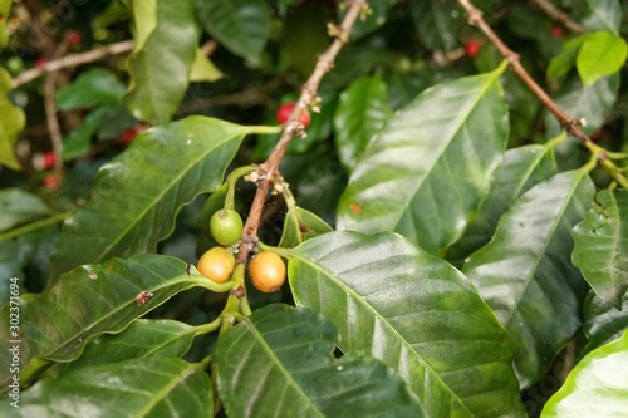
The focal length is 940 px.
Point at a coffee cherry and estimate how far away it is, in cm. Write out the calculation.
Pixel: (266, 271)
Edges: (264, 251), (269, 293)
Apparent size = sqrt((269 - 264)^2 + (293 - 251)^2) = 42 px
Actual size: about 1.4 cm
Depth = focal length * actual size / apparent size = 940 * 1.4 / 42 = 31.3 cm
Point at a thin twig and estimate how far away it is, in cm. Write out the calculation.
Pixel: (72, 62)
Edges: (11, 82), (132, 43)
Apparent size = sqrt((132 - 11)^2 + (82 - 43)^2) = 127 px
Actual size: about 7.1 cm
Depth = focal length * actual size / apparent size = 940 * 7.1 / 127 = 52.6 cm
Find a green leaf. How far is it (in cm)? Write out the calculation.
Pixel: (535, 270)
Edges: (523, 385), (548, 180)
Apparent size = sqrt((548 - 523)^2 + (385 - 180)^2) = 207 px
Actual size: about 7.7 cm
Depth = focal length * actual size / apparent size = 940 * 7.7 / 207 = 35.0 cm
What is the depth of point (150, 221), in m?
0.366
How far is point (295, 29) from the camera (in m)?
0.545
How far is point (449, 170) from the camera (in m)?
0.377
